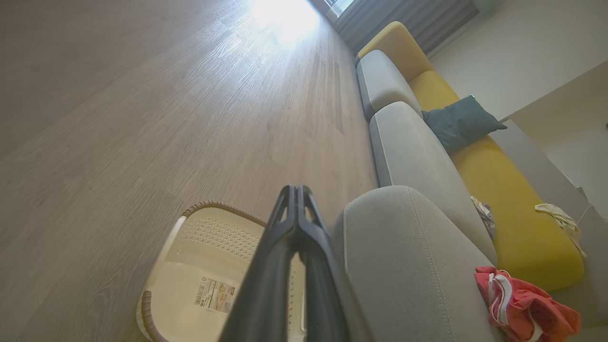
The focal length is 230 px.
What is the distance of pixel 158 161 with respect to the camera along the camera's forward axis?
54.5 cm

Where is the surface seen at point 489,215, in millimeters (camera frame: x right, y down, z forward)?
(1002, 276, 1220)

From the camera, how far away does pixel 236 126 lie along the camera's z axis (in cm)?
79.3

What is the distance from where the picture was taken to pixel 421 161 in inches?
47.31

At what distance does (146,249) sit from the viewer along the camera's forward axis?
0.44 metres

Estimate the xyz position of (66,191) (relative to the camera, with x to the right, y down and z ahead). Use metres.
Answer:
(-0.419, 0.048, 0.399)

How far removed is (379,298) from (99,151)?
2.217ft

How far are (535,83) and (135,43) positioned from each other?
2.73 metres

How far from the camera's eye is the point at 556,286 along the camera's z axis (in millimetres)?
1133

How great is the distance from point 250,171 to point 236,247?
267mm

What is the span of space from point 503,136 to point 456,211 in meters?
1.32

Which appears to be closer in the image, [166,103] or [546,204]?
[166,103]

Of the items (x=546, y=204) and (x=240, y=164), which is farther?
(x=546, y=204)

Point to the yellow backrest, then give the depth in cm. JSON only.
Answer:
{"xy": [513, 214], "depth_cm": 123.8}

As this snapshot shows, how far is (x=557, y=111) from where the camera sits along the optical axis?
1.80 metres

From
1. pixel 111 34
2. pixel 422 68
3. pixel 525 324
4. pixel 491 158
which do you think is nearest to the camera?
pixel 525 324

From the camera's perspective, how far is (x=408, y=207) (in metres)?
0.63

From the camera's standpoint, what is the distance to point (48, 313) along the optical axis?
307 millimetres
